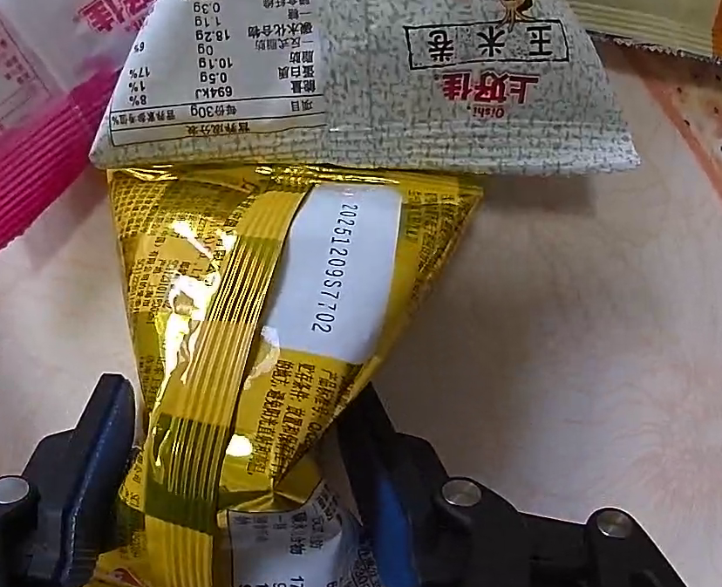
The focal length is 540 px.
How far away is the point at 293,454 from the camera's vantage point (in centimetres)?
8.4

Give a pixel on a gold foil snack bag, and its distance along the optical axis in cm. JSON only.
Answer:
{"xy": [273, 332], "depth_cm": 8.6}

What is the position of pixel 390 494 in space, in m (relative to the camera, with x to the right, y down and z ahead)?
(0.006, 0.033, 0.085)

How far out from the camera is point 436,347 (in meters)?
0.12

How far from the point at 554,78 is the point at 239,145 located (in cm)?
6.3

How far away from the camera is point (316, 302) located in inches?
3.46

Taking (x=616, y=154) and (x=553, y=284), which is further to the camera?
(x=553, y=284)

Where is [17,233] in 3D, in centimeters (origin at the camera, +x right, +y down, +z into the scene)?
(-8.9, -1.5, 11.8)

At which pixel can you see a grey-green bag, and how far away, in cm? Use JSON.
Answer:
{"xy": [369, 10], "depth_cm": 9.0}

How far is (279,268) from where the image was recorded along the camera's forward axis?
0.09m

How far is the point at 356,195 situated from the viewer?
3.67 inches

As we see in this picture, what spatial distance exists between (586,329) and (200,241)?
0.09m

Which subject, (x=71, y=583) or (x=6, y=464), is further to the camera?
(x=6, y=464)

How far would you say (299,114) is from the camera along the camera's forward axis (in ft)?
0.31

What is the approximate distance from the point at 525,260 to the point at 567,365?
0.03m

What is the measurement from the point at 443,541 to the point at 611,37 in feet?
0.49

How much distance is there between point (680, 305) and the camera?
0.12 metres

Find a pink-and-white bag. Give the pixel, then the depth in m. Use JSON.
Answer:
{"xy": [29, 44], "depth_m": 0.107}

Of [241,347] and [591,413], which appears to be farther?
[591,413]

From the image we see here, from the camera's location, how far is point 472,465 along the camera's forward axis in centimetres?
11.5
